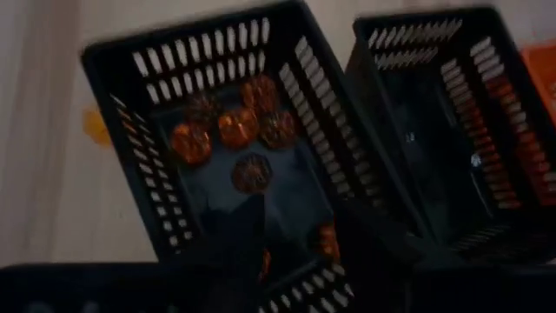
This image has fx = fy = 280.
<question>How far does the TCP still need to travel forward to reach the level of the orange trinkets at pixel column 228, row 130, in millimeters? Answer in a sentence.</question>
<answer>The forward distance from the fingertips along the approach axis to the orange trinkets at pixel column 228, row 130 is 73mm.</answer>
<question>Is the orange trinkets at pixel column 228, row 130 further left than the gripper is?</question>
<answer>yes</answer>
